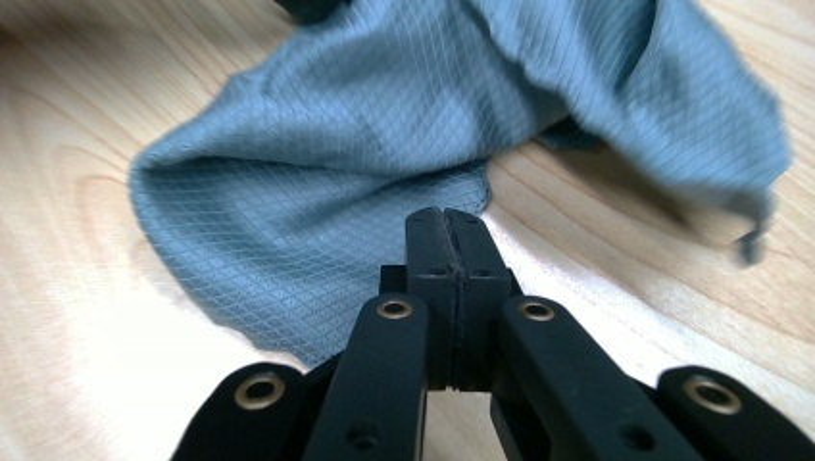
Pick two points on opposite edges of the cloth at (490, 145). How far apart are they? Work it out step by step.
Real span ≈ 14.2 cm
Endpoints: (144, 228), (757, 82)
Span in pixels = sqrt((757 - 144)^2 + (228 - 82)^2) = 630 px
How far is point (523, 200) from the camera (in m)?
0.125
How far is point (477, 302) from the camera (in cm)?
7.7
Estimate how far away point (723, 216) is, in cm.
12.4
